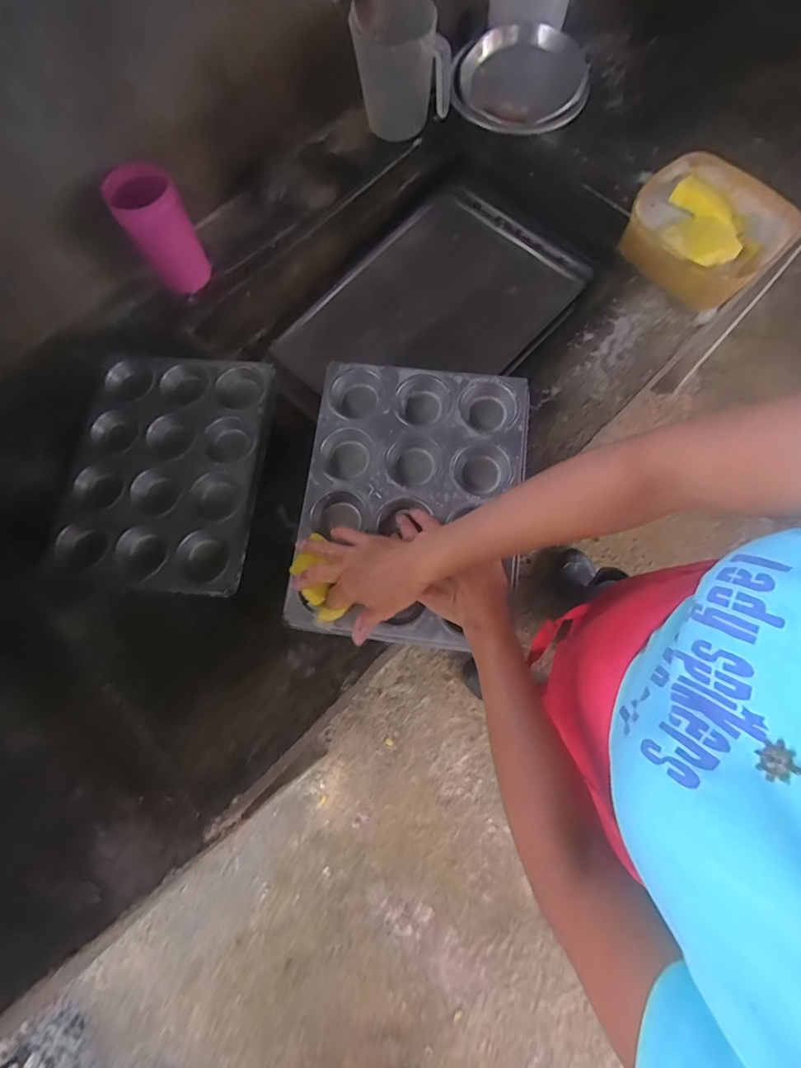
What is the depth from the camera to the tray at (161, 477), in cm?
62.5
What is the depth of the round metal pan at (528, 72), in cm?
77.8
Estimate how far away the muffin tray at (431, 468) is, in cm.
53.7
